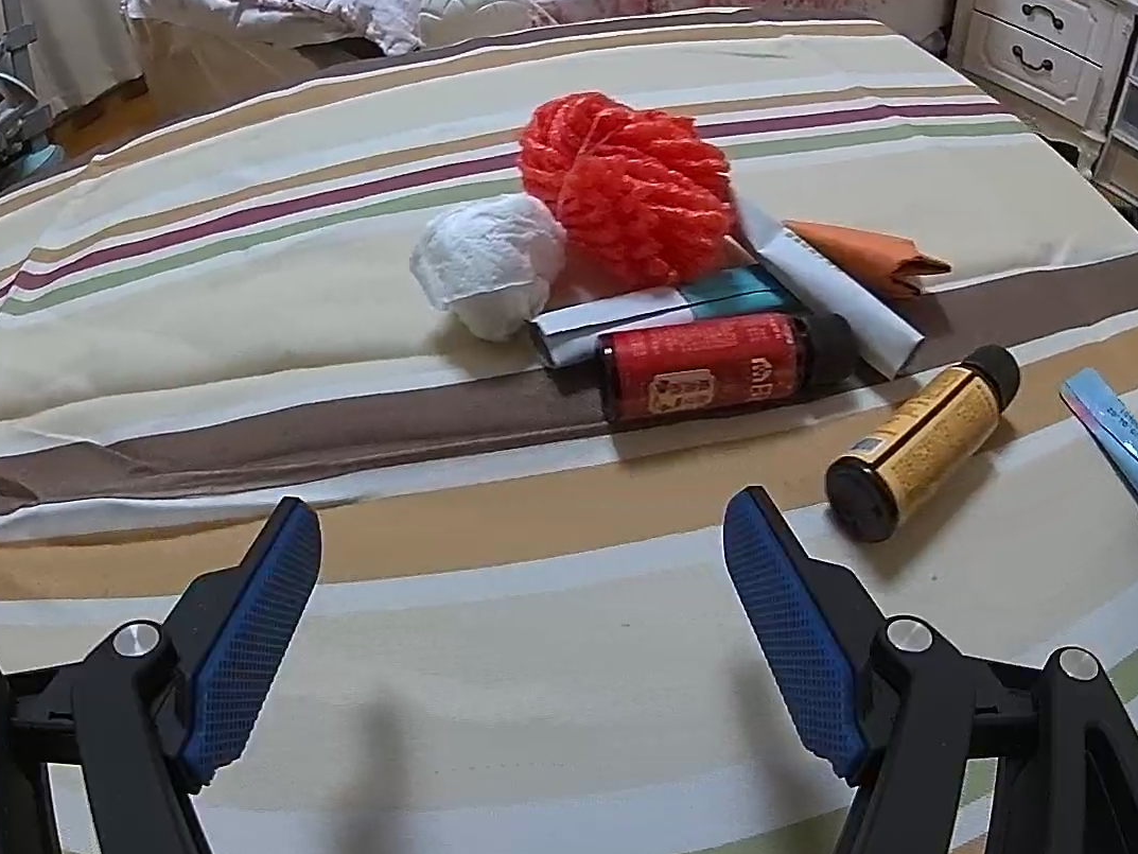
### Please report the distance between the lens and the orange yarn ball. Measure in centimetres. Roughly is fine.
19 cm

### Please report the distance between the lens and the nightstand. Measure in centimetres. Roughly is fine.
117 cm

### Please report the distance between the lens and the yellow bottle at <926, 443>. Measure in centimetres. Roughly is fine.
13 cm

### Please report the distance between the lens and the red bottle at <708, 369>. Measure in centimetres. Roughly is fine.
16 cm

### Please report the distance between the lens and the white wad. Measure in centimetres. Roughly is fine.
18 cm

### Please report the distance between the lens and the white tube. Measure in centimetres. Roughly is fine.
18 cm

### Tell me the width of the white wad in the real world. Measure in centimetres. Roughly is fine.
4 cm

### What is the true 3D distance from the white tube at <830, 295> to the yellow bottle at <926, 443> (centimetres)? Roughly is fine.
6 cm

